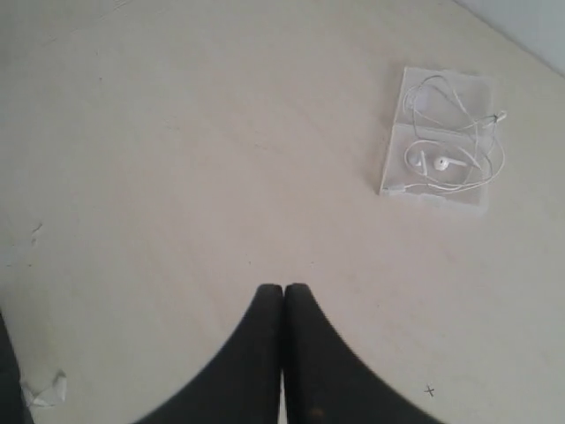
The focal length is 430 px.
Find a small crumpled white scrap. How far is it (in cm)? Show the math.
Pixel: (47, 391)
Endpoints: (24, 398), (66, 385)
Size in the image = sqrt((66 - 24)**2 + (398 - 385)**2) = 44 px
True size ~ 4.2 cm
Distance = focal length * true size / size in the image = 430 * 4.2 / 44 = 41.0 cm
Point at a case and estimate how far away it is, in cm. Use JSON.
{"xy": [395, 159], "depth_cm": 52.0}
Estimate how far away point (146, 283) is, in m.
0.477
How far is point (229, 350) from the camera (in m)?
0.083
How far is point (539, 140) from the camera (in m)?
0.513
